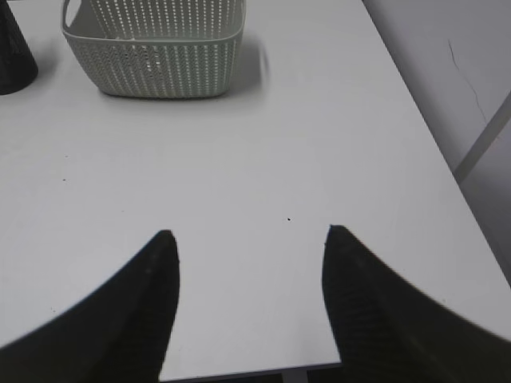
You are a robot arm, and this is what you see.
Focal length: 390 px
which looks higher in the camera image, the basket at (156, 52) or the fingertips In the camera image, the basket at (156, 52) appears higher than the fingertips.
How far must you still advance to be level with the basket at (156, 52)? Around 35.0 centimeters forward.
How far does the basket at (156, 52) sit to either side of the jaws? It comes to 9.9 centimeters to the left.
